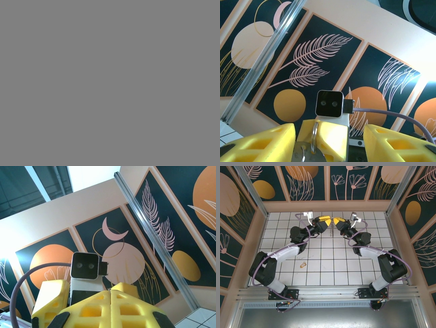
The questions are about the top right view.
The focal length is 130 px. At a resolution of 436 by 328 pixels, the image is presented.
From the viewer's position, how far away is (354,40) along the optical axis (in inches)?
27.93

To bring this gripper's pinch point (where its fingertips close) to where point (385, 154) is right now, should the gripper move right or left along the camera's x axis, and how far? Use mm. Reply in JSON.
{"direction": "right", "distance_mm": 25}

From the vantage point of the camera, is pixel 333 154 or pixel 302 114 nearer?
pixel 333 154

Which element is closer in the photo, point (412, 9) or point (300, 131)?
point (300, 131)

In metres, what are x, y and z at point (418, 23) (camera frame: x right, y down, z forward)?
(1.435, -0.918, 2.069)

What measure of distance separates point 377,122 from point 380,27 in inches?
19.39

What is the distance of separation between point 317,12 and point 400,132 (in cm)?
76.7

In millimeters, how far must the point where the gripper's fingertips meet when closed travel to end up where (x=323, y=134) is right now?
23

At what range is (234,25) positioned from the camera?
0.49m

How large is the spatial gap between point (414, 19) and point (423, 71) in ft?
6.24

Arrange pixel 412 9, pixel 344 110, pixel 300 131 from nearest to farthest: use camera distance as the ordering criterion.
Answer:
pixel 300 131
pixel 344 110
pixel 412 9

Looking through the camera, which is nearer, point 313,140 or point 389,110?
point 313,140

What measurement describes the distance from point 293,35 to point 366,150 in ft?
2.46

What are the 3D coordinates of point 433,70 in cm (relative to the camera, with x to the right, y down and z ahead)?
(53.4, -5.7, 66.7)

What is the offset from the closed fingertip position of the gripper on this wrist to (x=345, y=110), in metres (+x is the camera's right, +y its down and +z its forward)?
(0.027, 0.011, 0.117)

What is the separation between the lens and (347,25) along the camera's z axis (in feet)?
2.35

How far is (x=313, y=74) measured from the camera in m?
0.72

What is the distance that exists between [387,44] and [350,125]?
46.1 cm

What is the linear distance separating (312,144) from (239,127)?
794 mm

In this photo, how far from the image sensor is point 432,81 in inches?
26.15

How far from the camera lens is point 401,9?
2111 millimetres

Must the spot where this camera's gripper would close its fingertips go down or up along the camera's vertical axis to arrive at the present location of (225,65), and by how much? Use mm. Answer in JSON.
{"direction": "up", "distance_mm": 104}

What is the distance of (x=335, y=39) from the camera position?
28.28 inches

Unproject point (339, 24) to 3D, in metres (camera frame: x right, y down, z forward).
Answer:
(0.067, -0.309, 0.721)

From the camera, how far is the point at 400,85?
676mm

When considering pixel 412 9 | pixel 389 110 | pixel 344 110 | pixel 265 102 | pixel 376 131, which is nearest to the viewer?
pixel 376 131

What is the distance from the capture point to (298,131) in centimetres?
70.3
